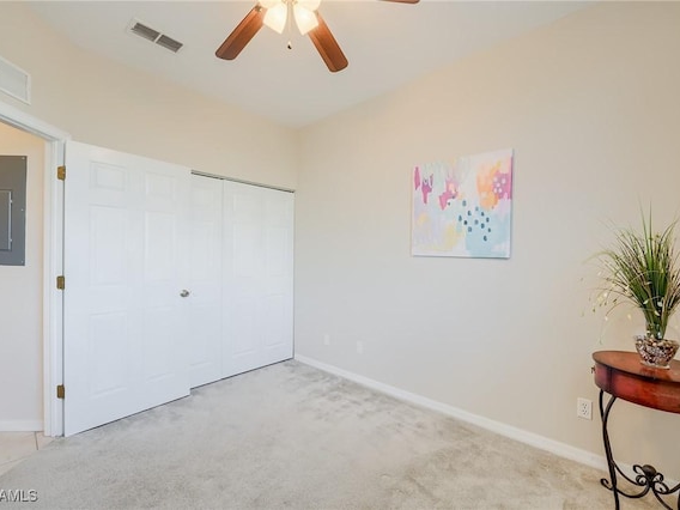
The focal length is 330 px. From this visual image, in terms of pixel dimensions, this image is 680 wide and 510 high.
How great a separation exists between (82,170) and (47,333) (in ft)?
3.96

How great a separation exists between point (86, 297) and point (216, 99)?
2.17 metres

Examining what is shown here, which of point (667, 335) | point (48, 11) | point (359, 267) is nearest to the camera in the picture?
point (667, 335)

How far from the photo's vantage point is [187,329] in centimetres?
308

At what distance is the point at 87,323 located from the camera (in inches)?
96.7

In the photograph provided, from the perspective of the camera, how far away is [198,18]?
2194 mm

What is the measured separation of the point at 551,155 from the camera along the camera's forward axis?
89.3 inches

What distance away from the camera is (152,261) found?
2817 millimetres

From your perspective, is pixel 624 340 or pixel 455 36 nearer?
pixel 624 340

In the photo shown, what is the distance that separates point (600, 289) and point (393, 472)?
5.65 feet

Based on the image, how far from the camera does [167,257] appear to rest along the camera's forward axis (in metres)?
2.91

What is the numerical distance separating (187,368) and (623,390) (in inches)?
125

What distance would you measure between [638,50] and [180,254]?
3591 mm

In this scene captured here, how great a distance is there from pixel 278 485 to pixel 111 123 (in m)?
2.91

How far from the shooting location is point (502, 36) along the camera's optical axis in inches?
94.5

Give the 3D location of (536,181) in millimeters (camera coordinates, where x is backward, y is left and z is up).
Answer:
(-2324, -1375, 515)

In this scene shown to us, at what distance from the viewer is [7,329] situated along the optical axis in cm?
245

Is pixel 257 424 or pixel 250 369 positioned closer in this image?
pixel 257 424

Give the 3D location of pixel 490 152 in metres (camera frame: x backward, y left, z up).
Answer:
(-2.53, -1.14, 0.78)

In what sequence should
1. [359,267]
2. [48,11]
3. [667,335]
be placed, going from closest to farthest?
1. [667,335]
2. [48,11]
3. [359,267]

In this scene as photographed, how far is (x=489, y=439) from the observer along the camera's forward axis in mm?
2390

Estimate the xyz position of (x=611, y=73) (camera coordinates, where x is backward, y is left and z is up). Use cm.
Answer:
(-205, -167, 112)

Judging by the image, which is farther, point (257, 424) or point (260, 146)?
point (260, 146)
